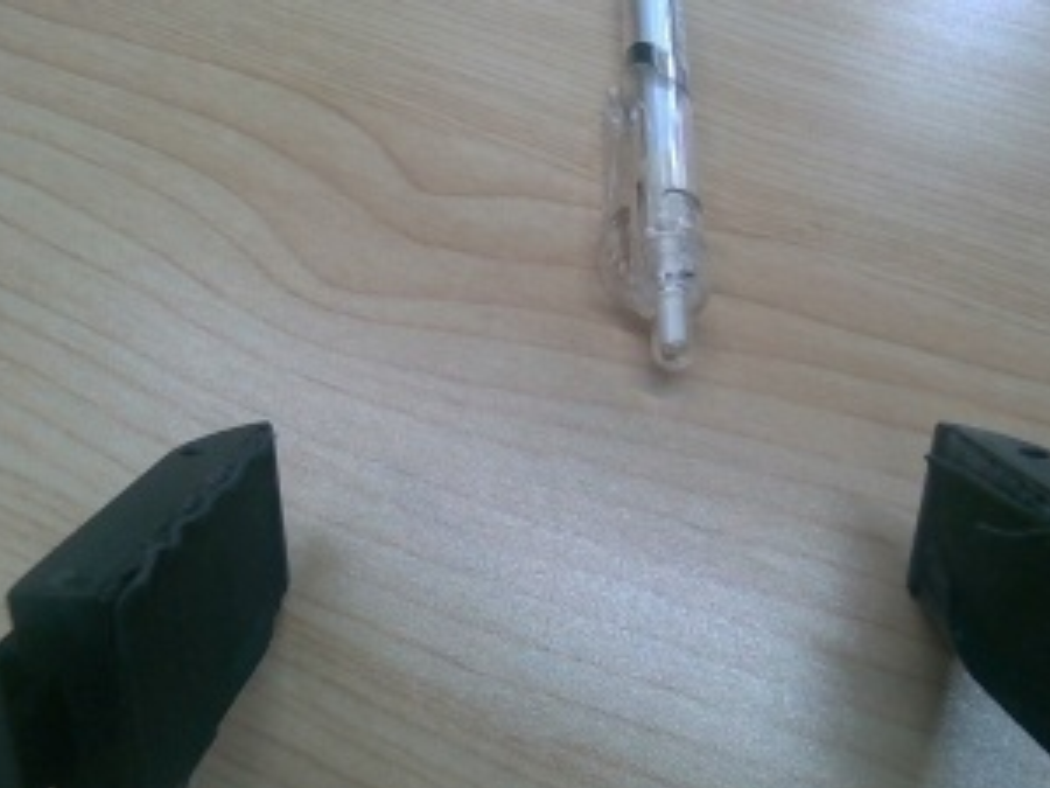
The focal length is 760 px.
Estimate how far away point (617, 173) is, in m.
0.136
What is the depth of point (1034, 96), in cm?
14.5
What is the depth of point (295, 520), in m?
0.106
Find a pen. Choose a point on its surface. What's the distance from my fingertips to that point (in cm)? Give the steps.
Where the fingertips would meet: pixel (590, 464), depth ≈ 11.2 cm
Pen: pixel (652, 208), depth ≈ 12.7 cm
Forward = object depth - fingertip depth = 12.7 - 11.2 = 1.5 cm
Right of the fingertips ≈ 1.2 cm
Down from the fingertips ≈ -4.2 cm
Total distance = √(forward² + right² + down²) = √(1.5² + 1.2² + (-4.2)²) = 4.6 cm
